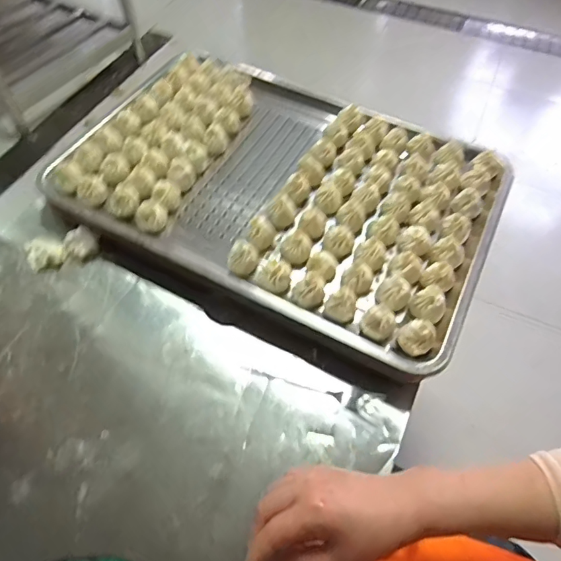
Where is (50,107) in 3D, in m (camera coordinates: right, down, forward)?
(-0.956, -0.720, 1.877)

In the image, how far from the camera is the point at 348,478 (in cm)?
40.2

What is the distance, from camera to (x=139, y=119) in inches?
27.83

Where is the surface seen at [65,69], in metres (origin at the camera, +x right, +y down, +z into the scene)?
(-0.890, -0.871, 1.861)

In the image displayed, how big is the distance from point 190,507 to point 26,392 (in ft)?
0.764

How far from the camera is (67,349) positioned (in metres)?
0.566

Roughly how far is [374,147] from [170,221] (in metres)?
0.322

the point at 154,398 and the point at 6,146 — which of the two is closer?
the point at 154,398

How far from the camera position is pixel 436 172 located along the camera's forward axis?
66.4cm

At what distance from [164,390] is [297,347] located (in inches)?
6.43

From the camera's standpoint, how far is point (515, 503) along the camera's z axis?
1.210 feet

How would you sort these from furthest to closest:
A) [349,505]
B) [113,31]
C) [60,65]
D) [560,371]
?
[113,31], [60,65], [560,371], [349,505]

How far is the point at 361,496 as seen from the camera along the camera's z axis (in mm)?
385

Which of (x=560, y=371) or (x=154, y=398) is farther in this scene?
(x=560, y=371)

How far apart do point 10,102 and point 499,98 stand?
2.255m

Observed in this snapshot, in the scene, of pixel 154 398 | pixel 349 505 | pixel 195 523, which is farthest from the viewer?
pixel 154 398

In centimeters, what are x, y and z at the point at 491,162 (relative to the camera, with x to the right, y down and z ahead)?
(29.8, -16.7, 65.5)

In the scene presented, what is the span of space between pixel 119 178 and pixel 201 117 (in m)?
0.164

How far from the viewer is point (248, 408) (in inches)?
20.85

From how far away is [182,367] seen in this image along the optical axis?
1.820 ft

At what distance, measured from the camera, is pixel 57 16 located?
7.642ft

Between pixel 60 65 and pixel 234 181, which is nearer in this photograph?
pixel 234 181

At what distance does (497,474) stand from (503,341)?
1.214 metres
